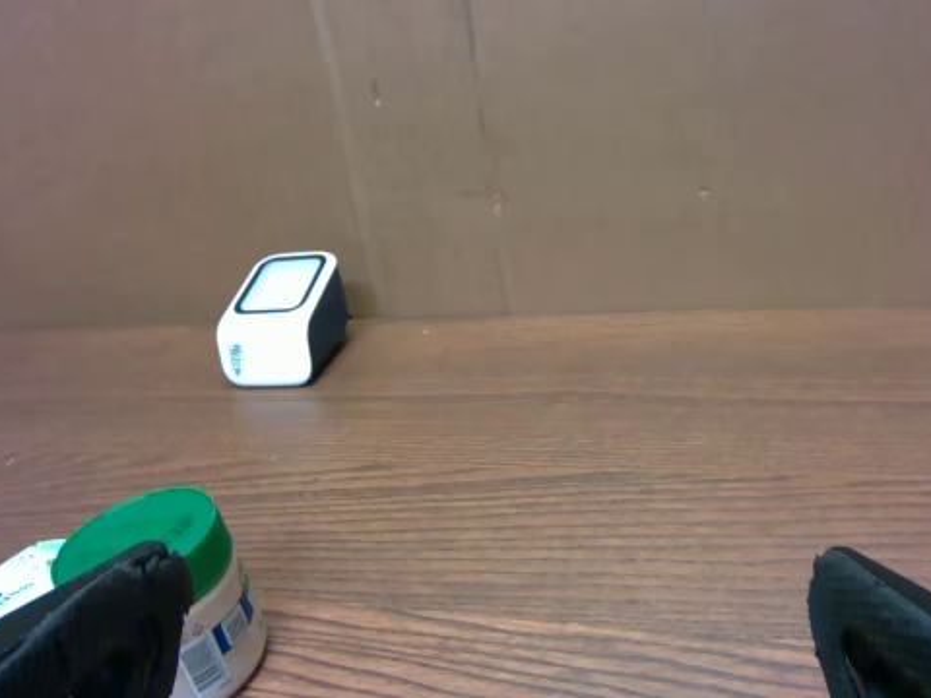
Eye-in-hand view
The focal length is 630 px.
<question>If we only count the gripper's forward direction, how far is the green round container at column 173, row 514 from the fingertips?</question>
<answer>About 14.9 cm</answer>
<question>For the next grasp on the green round container, shift left or shift right?</question>
<answer>Left</answer>
